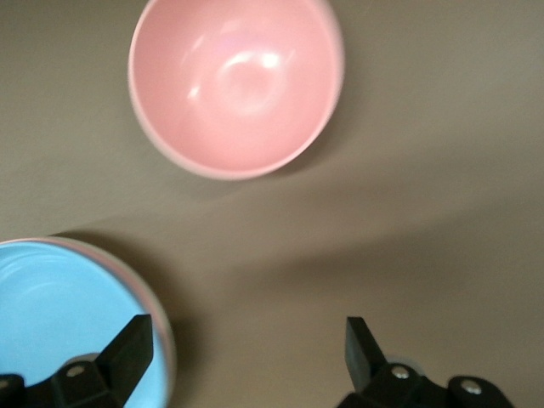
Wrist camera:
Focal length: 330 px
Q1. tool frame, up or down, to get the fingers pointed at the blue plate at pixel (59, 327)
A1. Down.

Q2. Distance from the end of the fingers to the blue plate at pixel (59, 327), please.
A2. 22.2cm.

